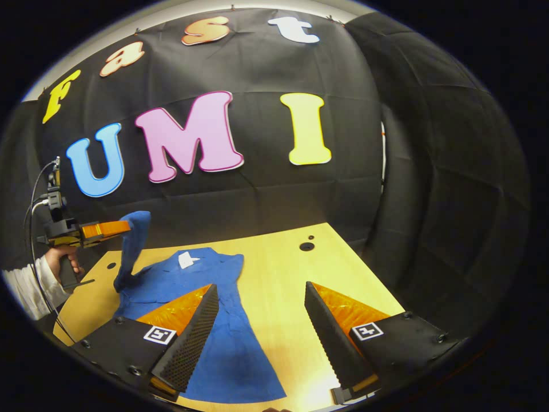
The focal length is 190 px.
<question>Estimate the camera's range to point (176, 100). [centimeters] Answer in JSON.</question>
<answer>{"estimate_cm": 46.7}</answer>
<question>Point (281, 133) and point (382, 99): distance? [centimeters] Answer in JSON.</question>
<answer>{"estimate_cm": 55.0}</answer>
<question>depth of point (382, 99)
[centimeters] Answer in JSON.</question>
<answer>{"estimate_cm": 58.3}</answer>
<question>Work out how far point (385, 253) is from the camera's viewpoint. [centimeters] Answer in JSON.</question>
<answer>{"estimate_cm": 78.4}</answer>
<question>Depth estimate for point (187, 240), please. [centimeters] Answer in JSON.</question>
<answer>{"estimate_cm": 70.5}</answer>
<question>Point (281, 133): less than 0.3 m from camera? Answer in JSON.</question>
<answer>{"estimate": false}</answer>
